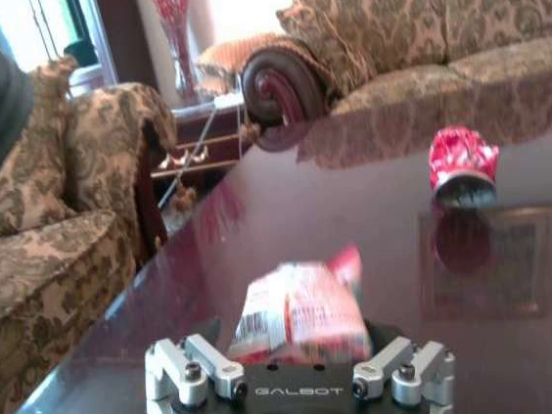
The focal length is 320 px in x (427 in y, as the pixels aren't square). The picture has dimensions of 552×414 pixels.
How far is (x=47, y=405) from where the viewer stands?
0.677 feet

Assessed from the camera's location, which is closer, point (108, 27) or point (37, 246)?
point (37, 246)

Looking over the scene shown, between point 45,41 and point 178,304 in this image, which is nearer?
point 178,304

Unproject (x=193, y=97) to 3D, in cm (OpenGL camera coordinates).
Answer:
(-54.4, 53.8, -209.9)

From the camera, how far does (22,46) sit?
7.089 ft

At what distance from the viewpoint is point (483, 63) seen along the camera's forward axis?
1260 mm

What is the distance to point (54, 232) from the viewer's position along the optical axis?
0.752 m

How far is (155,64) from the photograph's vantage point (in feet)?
8.025

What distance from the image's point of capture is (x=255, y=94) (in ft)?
4.397

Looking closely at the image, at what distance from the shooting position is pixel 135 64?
227.5cm

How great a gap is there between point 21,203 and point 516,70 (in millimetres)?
1517

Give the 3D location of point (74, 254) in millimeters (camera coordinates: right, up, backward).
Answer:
(-430, -77, -667)

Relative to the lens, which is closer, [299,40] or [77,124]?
[77,124]

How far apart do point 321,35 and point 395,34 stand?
0.495 meters

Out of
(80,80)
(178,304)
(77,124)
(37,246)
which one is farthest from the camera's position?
(80,80)

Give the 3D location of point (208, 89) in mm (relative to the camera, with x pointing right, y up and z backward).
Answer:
(-401, 524, -1909)

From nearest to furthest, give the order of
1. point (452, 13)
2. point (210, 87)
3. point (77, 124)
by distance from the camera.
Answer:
point (77, 124) → point (452, 13) → point (210, 87)

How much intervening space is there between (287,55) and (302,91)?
0.405ft

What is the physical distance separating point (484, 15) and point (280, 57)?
1.007 meters

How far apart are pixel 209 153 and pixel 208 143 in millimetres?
38

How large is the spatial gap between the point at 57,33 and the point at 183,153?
1284 mm

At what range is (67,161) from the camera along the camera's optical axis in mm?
911

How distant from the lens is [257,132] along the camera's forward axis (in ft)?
4.637
